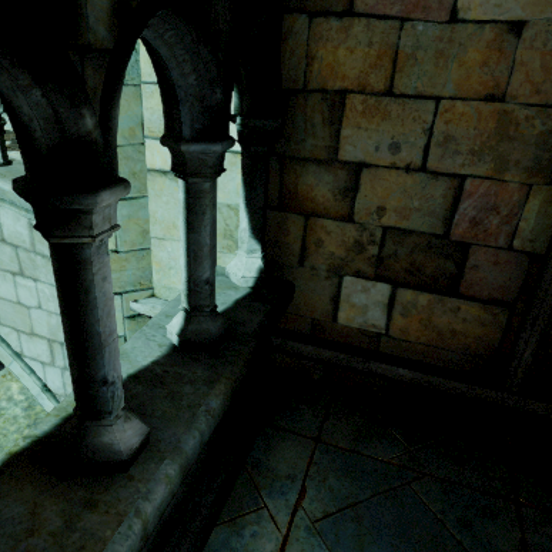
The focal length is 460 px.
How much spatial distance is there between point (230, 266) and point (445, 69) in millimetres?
1999

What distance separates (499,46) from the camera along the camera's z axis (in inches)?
110

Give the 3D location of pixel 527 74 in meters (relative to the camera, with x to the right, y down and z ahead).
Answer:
(1.48, -1.20, 2.83)

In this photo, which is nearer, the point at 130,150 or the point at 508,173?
the point at 508,173

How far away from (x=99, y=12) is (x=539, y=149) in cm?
271

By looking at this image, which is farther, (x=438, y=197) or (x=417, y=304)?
(x=417, y=304)

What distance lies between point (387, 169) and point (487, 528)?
95.8 inches

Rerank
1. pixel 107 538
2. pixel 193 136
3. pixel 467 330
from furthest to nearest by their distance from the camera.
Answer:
pixel 467 330, pixel 193 136, pixel 107 538

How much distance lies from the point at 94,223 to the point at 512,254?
9.37 feet

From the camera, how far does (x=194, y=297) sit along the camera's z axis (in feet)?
8.83

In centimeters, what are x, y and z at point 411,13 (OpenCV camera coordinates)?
(82, -161, 286)

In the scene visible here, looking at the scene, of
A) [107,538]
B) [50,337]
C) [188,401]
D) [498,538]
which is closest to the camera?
[107,538]

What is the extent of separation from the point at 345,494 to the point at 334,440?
0.47 m

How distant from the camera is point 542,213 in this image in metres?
3.11

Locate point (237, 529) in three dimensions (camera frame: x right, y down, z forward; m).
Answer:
(-0.24, 1.56, 2.80)

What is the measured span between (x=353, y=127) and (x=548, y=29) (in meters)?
1.20

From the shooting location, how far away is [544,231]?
316 centimetres

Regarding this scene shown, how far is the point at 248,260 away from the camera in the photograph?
3.56m

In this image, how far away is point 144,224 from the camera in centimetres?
407

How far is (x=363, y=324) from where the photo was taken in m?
3.85

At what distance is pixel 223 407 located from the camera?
2.51m

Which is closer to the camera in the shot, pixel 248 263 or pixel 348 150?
pixel 348 150

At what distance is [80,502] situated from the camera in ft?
5.96
